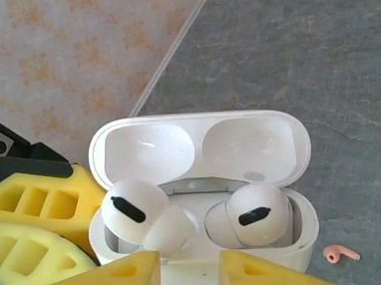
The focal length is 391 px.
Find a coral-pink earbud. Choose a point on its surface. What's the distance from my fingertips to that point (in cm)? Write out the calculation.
Where the fingertips would meet: pixel (189, 267), depth ≈ 9.3 cm
Coral-pink earbud: pixel (343, 253), depth ≈ 37.1 cm
Ahead = object depth - fingertip depth = 37.1 - 9.3 = 27.8 cm
Right of the fingertips ≈ 14.8 cm
Down from the fingertips ≈ 9.2 cm
Distance = sqrt(ahead^2 + right^2 + down^2) = sqrt(27.8^2 + 14.8^2 + 9.2^2) = 32.8 cm
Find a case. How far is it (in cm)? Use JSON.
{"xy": [189, 277], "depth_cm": 10.4}
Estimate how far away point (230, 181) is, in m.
0.11
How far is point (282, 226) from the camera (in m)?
0.10
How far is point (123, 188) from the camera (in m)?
0.10
